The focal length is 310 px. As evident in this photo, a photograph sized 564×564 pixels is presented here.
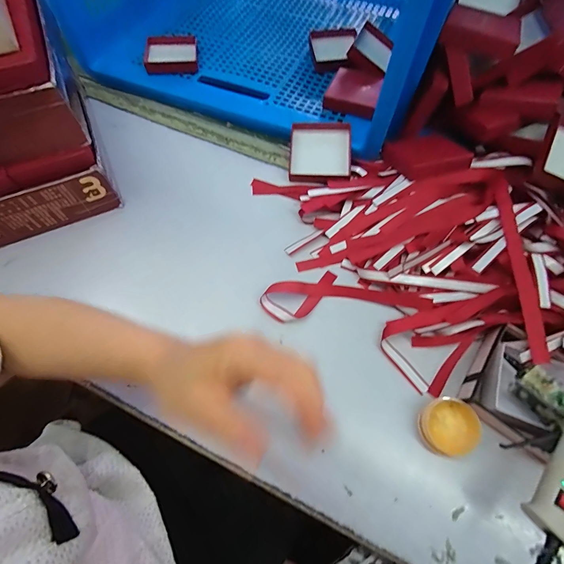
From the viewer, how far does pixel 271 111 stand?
53.9cm

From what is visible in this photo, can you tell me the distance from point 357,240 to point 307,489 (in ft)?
0.975

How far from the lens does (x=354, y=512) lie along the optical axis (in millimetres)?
302

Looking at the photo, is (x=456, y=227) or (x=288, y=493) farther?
(x=456, y=227)

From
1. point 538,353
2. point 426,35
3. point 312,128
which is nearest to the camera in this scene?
point 538,353

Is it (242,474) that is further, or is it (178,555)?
(178,555)

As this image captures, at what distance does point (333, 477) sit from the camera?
1.033 ft

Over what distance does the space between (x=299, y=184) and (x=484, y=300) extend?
0.292 m

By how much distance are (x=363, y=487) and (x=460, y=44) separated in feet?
1.702

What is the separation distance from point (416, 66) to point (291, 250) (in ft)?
0.906

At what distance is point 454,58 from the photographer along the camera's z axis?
39.6 centimetres

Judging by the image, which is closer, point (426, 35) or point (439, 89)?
point (426, 35)

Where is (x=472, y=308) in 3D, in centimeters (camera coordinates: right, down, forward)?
(21.9, 3.1, 36.1)

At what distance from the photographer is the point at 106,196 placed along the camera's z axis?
43.4 centimetres

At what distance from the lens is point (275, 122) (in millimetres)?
528

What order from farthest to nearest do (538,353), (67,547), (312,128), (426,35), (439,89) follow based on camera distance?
(312,128)
(439,89)
(426,35)
(538,353)
(67,547)

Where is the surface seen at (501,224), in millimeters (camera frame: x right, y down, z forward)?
(270, -71, 387)

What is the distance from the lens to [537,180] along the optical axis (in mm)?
404

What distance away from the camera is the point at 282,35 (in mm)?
644

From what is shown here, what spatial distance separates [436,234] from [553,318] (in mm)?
151

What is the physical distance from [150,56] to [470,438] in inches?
29.84

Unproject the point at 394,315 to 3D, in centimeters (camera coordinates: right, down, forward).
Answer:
(13.9, 4.1, 38.5)

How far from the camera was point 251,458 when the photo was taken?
0.314m
